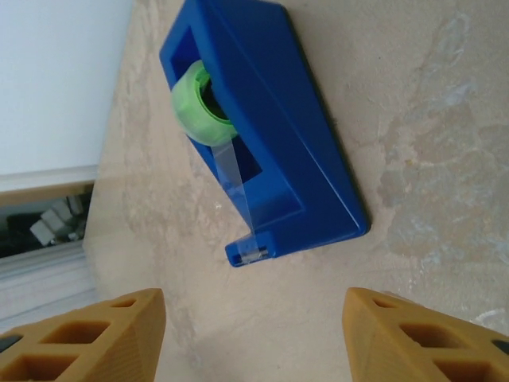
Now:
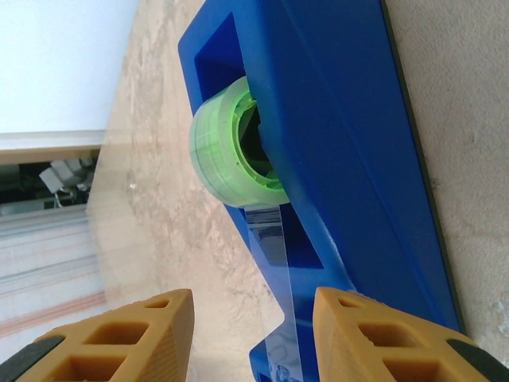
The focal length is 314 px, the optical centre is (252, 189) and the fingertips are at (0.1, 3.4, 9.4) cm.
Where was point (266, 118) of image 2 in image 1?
[214, 80]
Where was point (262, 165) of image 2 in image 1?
[218, 111]
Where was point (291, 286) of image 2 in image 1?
[248, 199]
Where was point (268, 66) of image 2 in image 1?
[211, 50]
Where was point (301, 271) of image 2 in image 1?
[250, 182]
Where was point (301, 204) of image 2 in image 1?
[243, 129]
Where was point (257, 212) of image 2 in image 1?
[218, 146]
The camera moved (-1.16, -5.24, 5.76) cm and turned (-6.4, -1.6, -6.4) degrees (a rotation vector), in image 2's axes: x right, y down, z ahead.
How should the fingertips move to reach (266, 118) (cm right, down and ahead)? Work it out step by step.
Match in image 1: (214, 80)
Lens distortion: small
Without the rotation = (214, 80) rotated by (6.4, 1.6, 6.4) degrees = (236, 36)
Parallax in y = 36 - 118 = -82 px
Pixels from centre = 36 - 189 = -153 px
Depth = (focal length * move down - pixels from centre * move ahead) / parallax = (314 * (-5.24) - (-153) * 5.76) / (-82) = (-1645.36 - (-881.28)) / (-82) = -764.08 / (-82) = 9.3 cm
Right of the camera = (x - centre x) * depth / focal length = (266 - 252) * 9.3 / 314 = 0.4 cm
Down from the camera = (y - centre y) * depth / focal length = (118 - 189) * 9.3 / 314 = -2.1 cm
From the fingertips = (right, down, depth) - fingertips = (0.4, -2.1, 9.3) - (0.1, 3.4, 9.4) = (0.3, -5.5, -0.1) cm
Between the fingers? no
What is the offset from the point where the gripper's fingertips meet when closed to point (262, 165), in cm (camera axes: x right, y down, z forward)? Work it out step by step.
Match in image 1: (218, 111)
Lens distortion: small
Without the rotation = (218, 111) rotated by (6.4, 1.6, 6.4) degrees = (237, 70)
Parallax in y = 70 - 165 = -95 px
Pixels from centre = 70 - 189 = -119 px
Depth = (focal length * move down - pixels from centre * move ahead) / parallax = (314 * (-5.24) - (-119) * 5.76) / (-95) = (-1645.36 - (-685.44)) / (-95) = -959.92 / (-95) = 10.1 cm
Right of the camera = (x - centre x) * depth / focal length = (262 - 252) * 10.1 / 314 = 0.3 cm
Down from the camera = (y - centre y) * depth / focal length = (165 - 189) * 10.1 / 314 = -0.8 cm
From the fingertips = (right, down, depth) - fingertips = (0.3, -0.8, 10.1) - (0.1, 3.4, 9.4) = (0.2, -4.2, 0.7) cm
Between the fingers? no
